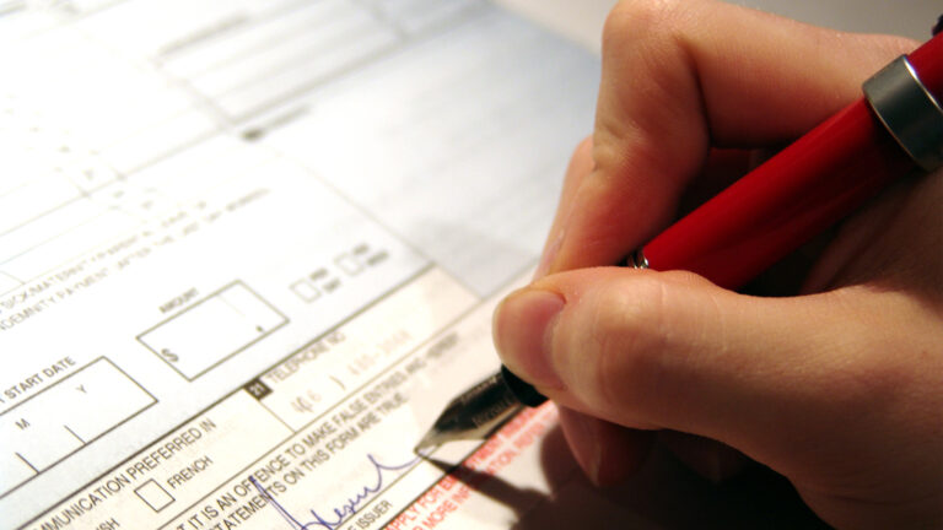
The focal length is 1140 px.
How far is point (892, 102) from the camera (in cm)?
16.9
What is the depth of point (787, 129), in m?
0.203
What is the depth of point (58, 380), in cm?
19.6
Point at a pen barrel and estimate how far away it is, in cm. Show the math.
Position in the image: (782, 201)
Opposite edges: (650, 268), (890, 138)
Span in pixels = sqrt((890 - 650)**2 + (268 - 138)**2) = 273 px
True span ~ 4.3 cm
Distance from the camera = focal length * true span / span in pixels = 1140 * 4.3 / 273 = 18.0 cm
